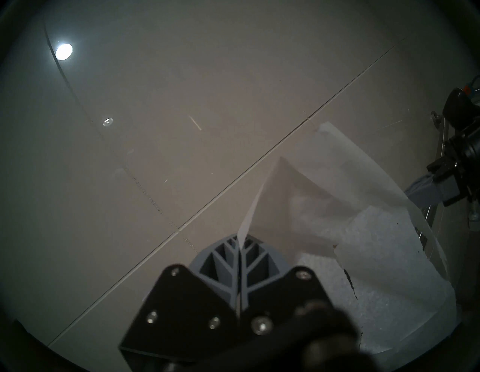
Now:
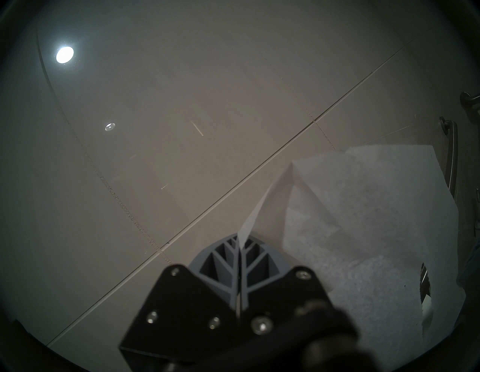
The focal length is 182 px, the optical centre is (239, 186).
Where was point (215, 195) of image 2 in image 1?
[221, 185]
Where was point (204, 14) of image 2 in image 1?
[207, 19]
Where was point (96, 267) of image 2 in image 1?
[118, 249]
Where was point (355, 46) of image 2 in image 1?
[349, 45]
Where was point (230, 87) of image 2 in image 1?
[232, 89]
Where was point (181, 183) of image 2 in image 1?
[192, 175]
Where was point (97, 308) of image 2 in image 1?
[118, 287]
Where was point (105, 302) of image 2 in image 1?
[126, 280]
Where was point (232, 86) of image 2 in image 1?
[234, 88]
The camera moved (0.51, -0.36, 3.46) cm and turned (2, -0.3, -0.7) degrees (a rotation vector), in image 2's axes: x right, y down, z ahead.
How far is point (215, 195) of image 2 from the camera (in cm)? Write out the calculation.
In image 1: (221, 185)
Lens distortion: small
Without the rotation = (221, 185) rotated by (-2, 0.3, 0.7) degrees = (222, 191)
Shift in x = 222 - 215 = 7 px, too small to triangulate
Estimated depth: about 22.5 cm
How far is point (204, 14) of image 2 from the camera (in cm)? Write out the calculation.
In image 1: (207, 19)
Lens distortion: too large to triangulate
Estimated depth: about 26.1 cm
